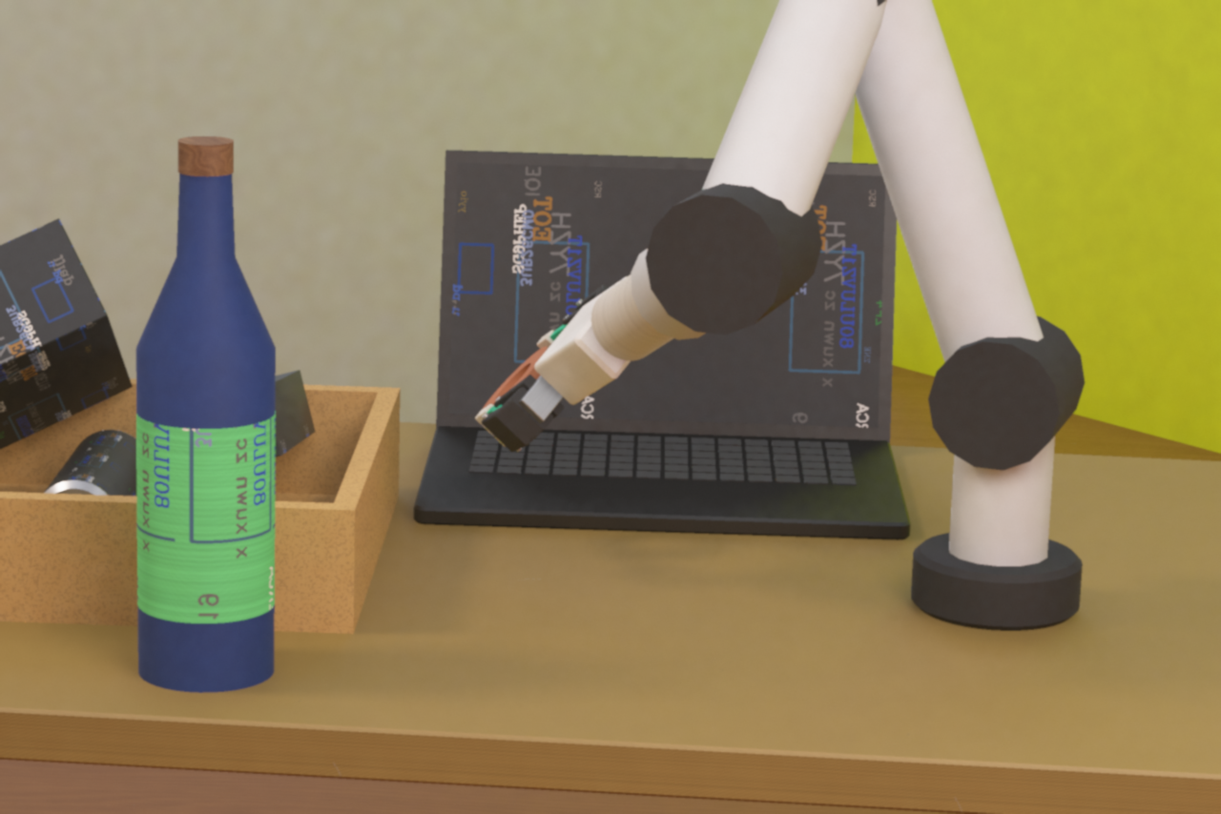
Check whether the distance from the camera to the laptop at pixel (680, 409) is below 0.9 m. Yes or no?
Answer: no
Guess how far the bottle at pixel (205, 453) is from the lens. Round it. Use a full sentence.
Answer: As far as I can tell, the bottle at pixel (205, 453) is 1.7 m from the camera.
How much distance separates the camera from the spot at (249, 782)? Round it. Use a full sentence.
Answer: The spot at (249, 782) lies at roughly 3.7 m from the camera.
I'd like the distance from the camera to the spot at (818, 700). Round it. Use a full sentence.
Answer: From where the picture was taken, the spot at (818, 700) is about 1.8 m away.
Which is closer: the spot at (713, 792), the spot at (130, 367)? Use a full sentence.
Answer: Weighing the spot at (713, 792) against the spot at (130, 367) for camera distance, the nearer is the spot at (713, 792).
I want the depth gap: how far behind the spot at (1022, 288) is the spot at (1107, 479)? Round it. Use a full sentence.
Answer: Compared with the spot at (1022, 288), the spot at (1107, 479) is farther from the lens by 0.4 m.
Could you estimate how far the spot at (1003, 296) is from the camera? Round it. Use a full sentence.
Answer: The distance between the lens and the spot at (1003, 296) is 1.9 m.
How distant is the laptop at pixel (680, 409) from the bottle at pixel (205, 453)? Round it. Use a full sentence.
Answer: The bottle at pixel (205, 453) and the laptop at pixel (680, 409) sit about 0.6 m from each other.
